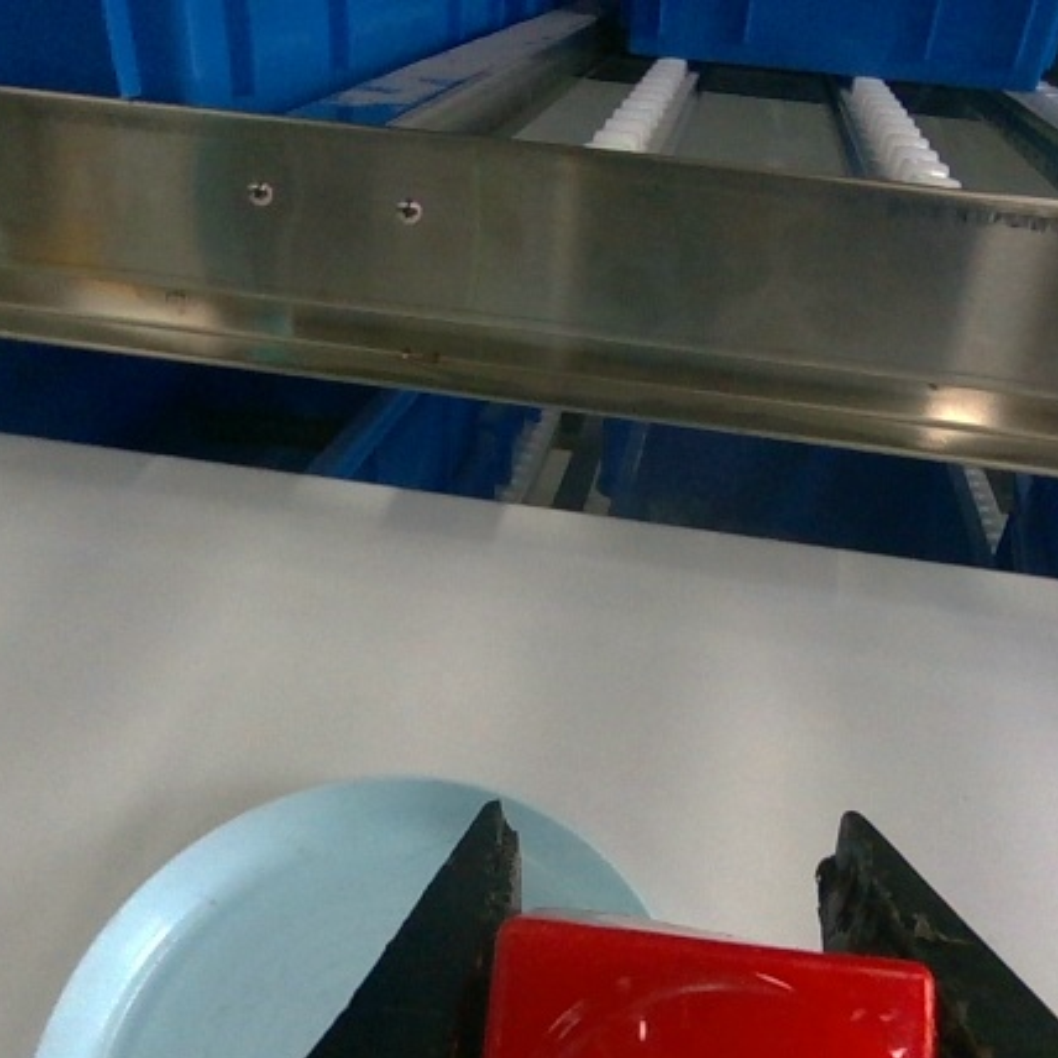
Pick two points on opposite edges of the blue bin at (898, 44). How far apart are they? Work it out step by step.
Physical span ≈ 32.3 cm
Edge pixels: (631, 44), (1056, 44)
Span in pixels = 1056 - 631 = 425 px
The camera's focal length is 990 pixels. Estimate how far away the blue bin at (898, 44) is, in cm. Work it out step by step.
Distance from the camera = focal length × physical span / span in pixels = 990 × 32.3 / 425 = 75.2 cm
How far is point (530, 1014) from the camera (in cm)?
7.0
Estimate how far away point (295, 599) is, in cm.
42.9
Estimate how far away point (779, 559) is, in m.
0.461
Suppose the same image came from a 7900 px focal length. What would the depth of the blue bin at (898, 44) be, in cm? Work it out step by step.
Distance from the camera = focal length × physical span / span in pixels = 7900 × 32.3 / 425 = 600.4 cm
